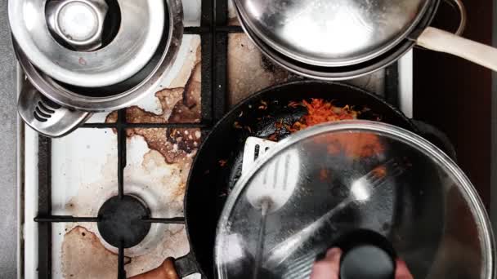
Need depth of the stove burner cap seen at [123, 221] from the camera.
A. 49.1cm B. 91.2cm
B
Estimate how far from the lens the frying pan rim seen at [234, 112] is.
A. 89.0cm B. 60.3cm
A
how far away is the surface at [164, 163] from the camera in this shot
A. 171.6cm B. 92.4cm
B
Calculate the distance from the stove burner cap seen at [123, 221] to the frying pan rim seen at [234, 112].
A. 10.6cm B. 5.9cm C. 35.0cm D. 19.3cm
D
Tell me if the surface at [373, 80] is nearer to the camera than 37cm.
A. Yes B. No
B
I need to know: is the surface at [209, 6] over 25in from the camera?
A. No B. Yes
B
